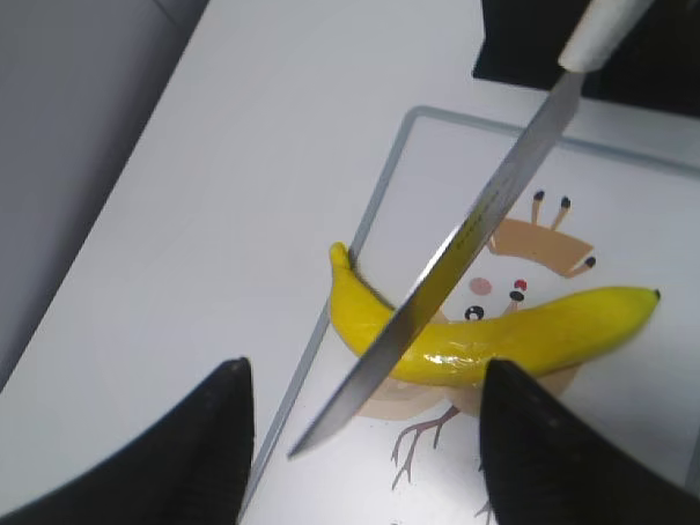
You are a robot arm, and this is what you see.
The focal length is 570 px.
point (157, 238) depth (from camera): 16.6 inches
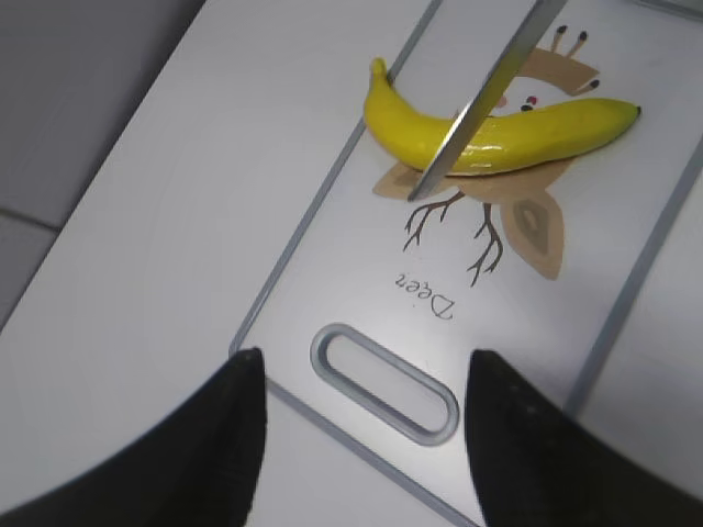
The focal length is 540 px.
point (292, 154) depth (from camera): 17.0 inches
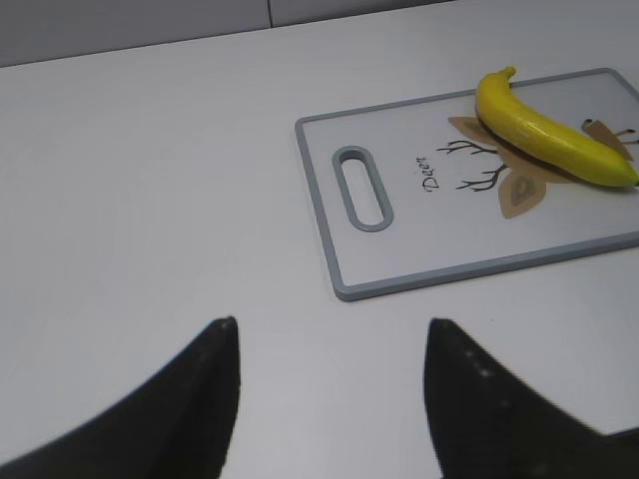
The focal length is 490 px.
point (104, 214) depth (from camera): 18.0 inches
